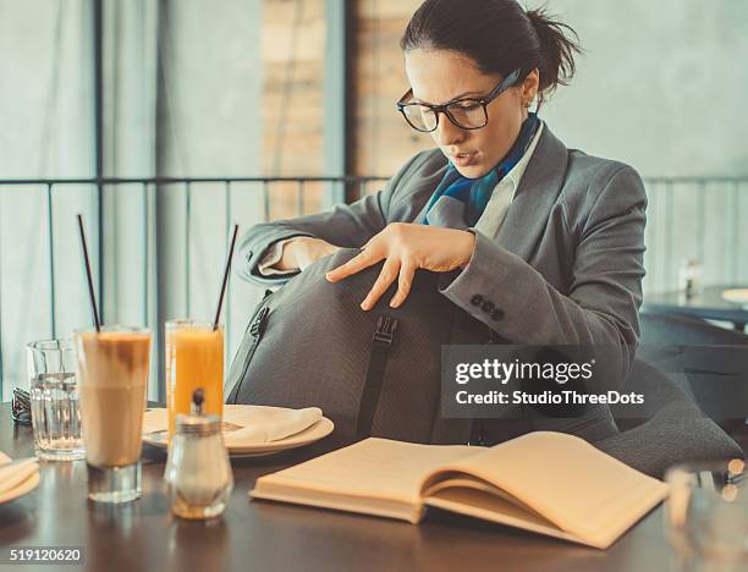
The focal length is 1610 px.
**Question:** Check which is bigger: the open book at pixel (477, 483) or the folded napkin at pixel (248, 423).
[A] the open book
[B] the folded napkin
**Answer:** A

**Question:** Work out how far the eyeglasses at pixel (452, 109) is from the white plate at pixel (236, 417).
[A] 0.30 metres
[B] 0.58 metres
**Answer:** B

**Question:** Could you tell me whether the grey handbag at pixel (356, 355) would fit into a gap 0.1 metres wide?
[A] Yes
[B] No
**Answer:** B

